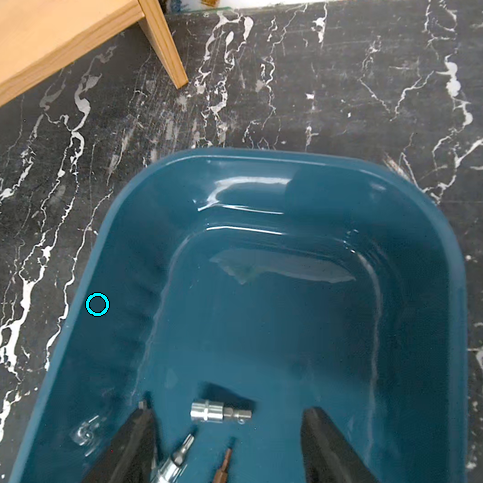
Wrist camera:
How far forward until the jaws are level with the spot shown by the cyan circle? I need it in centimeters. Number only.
7.0
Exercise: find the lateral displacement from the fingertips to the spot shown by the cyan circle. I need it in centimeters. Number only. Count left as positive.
+7.1
